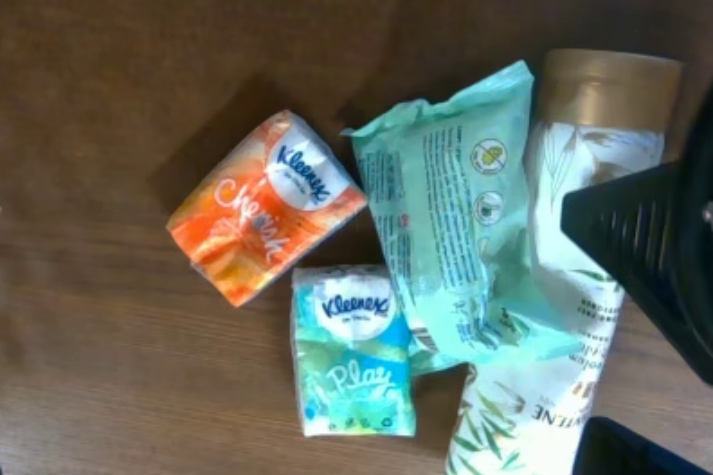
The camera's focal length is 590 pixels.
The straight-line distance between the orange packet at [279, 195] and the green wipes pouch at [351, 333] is 0.067 m.
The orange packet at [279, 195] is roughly 0.053 m across.
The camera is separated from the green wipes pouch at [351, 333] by 0.253 m.
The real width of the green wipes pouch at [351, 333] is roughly 0.050 m.
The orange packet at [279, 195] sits 0.249 m from the camera.
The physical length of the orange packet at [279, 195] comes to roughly 0.078 m.
